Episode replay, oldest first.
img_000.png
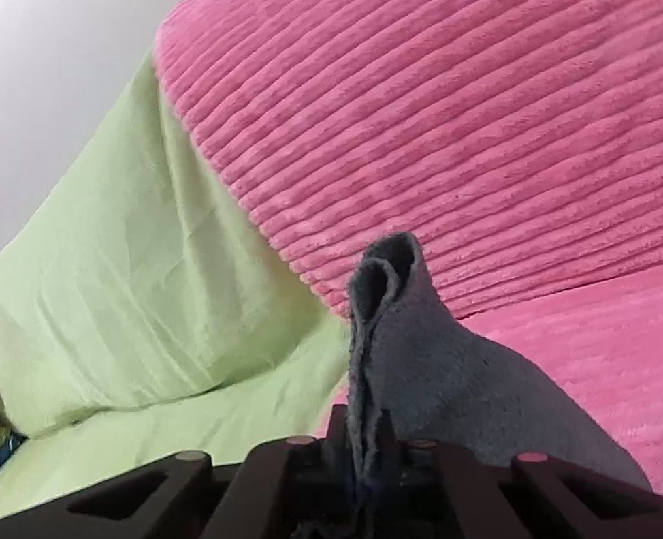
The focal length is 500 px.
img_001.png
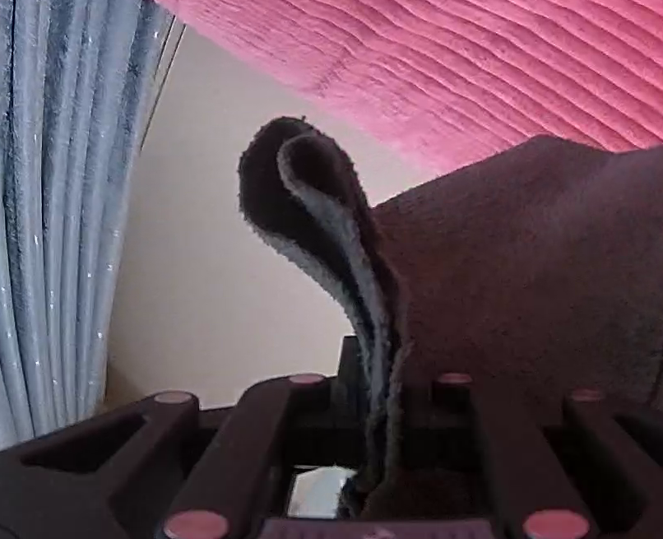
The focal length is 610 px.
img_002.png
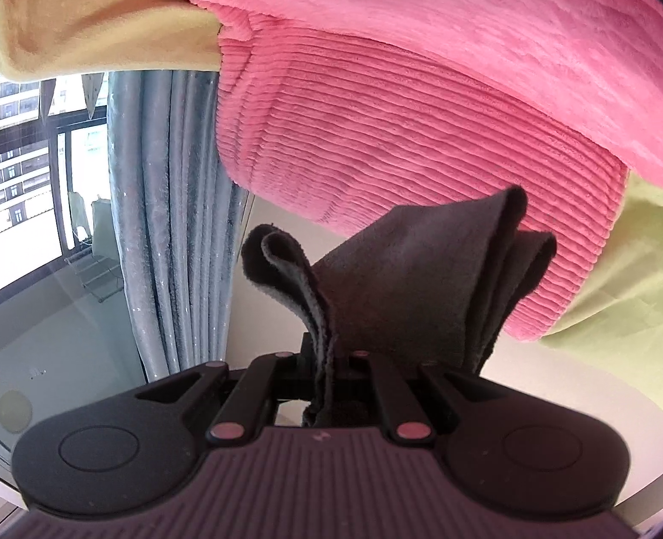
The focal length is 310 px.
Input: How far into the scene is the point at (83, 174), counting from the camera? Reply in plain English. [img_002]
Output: Estimated at 178.3 centimetres.
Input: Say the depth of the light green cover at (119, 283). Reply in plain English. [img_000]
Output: Somewhere near 82.2 centimetres.
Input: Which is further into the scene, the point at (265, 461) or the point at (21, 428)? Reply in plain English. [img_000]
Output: It would be the point at (21, 428).
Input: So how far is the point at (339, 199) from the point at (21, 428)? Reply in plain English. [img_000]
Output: approx 176.8 centimetres
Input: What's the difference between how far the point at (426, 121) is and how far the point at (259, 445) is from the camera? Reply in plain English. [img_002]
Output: by 42.1 centimetres
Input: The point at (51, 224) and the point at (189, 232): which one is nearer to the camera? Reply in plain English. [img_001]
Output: The point at (51, 224) is the nearer one.
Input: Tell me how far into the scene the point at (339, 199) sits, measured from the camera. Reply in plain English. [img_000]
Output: That's 51.6 centimetres.
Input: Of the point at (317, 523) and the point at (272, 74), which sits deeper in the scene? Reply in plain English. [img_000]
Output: The point at (272, 74) sits farther back.
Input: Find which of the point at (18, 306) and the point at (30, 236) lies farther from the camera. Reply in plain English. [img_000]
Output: The point at (18, 306) is the more distant one.
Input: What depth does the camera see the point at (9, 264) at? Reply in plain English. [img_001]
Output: The depth is 99.7 centimetres.
